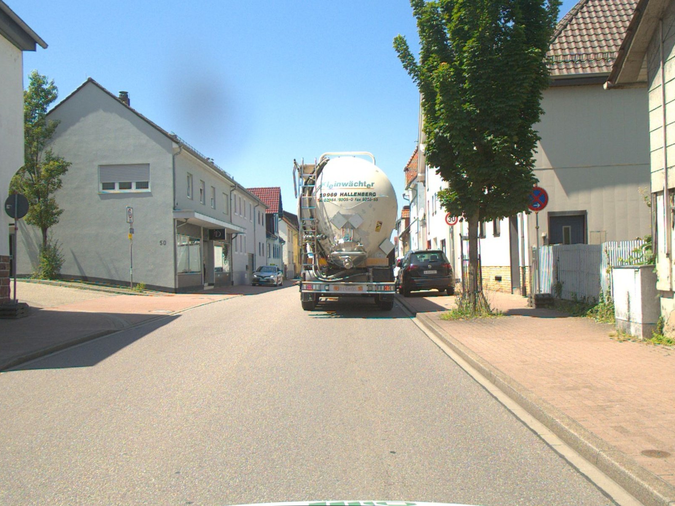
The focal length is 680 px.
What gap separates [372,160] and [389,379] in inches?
357

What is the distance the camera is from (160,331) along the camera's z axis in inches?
566

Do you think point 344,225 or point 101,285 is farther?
point 101,285

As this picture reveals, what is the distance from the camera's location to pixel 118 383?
8.50 m

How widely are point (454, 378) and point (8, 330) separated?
10.5 m

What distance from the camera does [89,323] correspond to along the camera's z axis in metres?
16.3

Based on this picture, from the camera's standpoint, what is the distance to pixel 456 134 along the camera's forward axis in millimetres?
13985

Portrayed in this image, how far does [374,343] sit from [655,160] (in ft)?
16.5

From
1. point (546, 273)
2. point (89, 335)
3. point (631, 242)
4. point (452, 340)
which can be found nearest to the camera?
point (452, 340)

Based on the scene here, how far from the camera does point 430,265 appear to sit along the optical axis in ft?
79.3

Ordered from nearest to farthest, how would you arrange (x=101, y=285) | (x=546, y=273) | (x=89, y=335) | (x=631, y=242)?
1. (x=631, y=242)
2. (x=89, y=335)
3. (x=546, y=273)
4. (x=101, y=285)

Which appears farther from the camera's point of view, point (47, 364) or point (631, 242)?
point (631, 242)

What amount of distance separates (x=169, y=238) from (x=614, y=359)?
2566 centimetres

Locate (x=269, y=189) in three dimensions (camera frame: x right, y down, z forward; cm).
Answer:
(-748, -657, 7447)

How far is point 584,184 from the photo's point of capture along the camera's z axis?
68.7 feet

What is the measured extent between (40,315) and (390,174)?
970cm

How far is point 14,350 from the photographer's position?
11356mm

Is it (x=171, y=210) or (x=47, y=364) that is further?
(x=171, y=210)

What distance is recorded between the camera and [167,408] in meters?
6.79

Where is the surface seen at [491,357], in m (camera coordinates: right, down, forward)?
(2.09, 1.35, 9.27)

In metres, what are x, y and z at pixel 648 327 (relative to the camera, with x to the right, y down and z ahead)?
(4.63, 1.05, 10.21)

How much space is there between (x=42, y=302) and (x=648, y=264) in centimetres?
1841

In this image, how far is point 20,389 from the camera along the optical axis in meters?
8.28
